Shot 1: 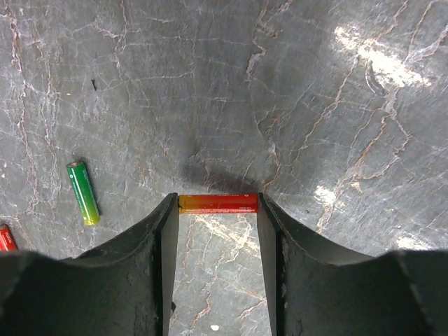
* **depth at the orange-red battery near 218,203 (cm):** 14.5
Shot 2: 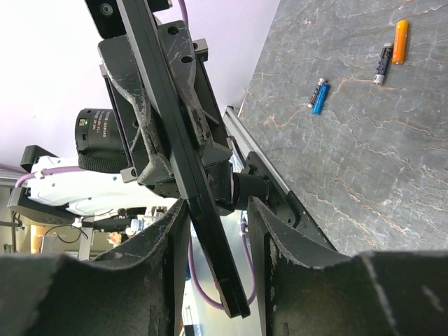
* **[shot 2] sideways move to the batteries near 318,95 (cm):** right by 13.9
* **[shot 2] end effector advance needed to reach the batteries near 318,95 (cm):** 23.7
